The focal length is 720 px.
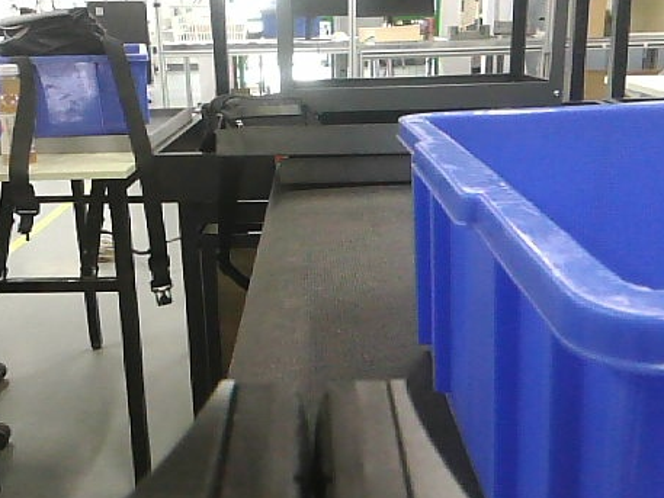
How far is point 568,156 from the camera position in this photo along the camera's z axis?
49.2 centimetres

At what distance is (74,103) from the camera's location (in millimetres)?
1476

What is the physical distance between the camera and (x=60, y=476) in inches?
67.84

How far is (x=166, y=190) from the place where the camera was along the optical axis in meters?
1.440

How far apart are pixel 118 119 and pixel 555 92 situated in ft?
3.379

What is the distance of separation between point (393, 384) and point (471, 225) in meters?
0.186

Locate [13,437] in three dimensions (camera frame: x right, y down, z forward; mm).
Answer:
(-841, 499, 1892)

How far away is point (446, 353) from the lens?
1.409 ft

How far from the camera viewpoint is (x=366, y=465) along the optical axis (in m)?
0.087

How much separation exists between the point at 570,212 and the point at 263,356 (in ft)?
0.795

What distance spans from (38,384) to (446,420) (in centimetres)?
199.3

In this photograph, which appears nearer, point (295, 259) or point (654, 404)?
point (654, 404)

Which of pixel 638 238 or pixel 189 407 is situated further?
pixel 189 407

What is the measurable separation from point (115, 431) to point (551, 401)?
1831 mm

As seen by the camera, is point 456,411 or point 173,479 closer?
point 173,479

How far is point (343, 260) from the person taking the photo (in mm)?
725

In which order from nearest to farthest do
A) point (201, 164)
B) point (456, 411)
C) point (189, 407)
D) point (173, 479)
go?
point (173, 479) < point (456, 411) < point (201, 164) < point (189, 407)

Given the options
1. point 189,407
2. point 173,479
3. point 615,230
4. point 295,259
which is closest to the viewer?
point 173,479

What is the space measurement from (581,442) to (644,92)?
8.507 ft

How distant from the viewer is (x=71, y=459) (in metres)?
1.788

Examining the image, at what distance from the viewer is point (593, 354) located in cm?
18.1

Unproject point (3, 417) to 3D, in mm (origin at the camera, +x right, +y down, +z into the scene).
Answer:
(-911, 468, 1983)

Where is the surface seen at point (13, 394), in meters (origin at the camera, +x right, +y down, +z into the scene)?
(-0.940, 0.429, 2.108)
